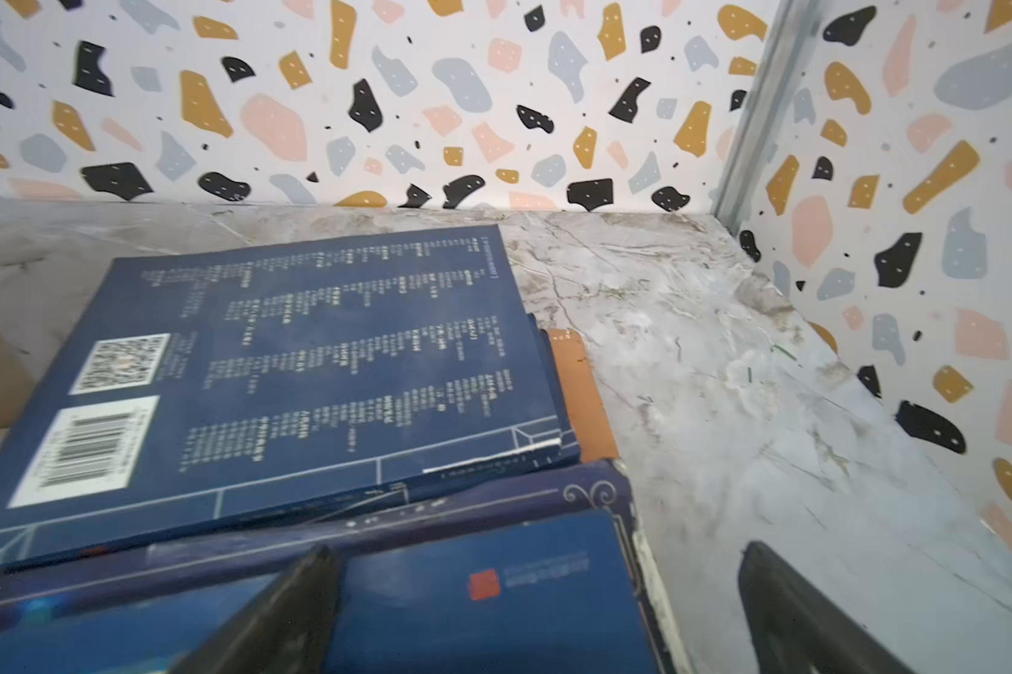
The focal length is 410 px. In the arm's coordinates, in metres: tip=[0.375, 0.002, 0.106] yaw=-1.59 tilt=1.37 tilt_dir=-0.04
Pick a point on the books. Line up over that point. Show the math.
Books: pixel (501, 633)
Spot straight below the gripper: (540, 579)
Error right in the picture: about -0.009 m
Error up in the picture: about -0.010 m
Picture right, in the arm's axes = (cos(yaw), sin(yaw)) = (cos(-1.59), sin(-1.59)) = (-0.019, -1.000)
Picture up, in the arm's axes = (-sin(yaw), cos(yaw)) = (1.000, -0.019)
Move = error right * picture right + error up * picture up = -0.009 * (-0.019, -1.000) + (-0.010) * (1.000, -0.019) = (-0.010, 0.009) m
New position = tip + move = (0.375, 0.002) + (-0.010, 0.009) = (0.365, 0.011) m
Length of the move = sqrt((-0.010)^2 + 0.009^2) = 0.013 m
Already lined up (within 0.02 m)? 0.013 < 0.02, so yes
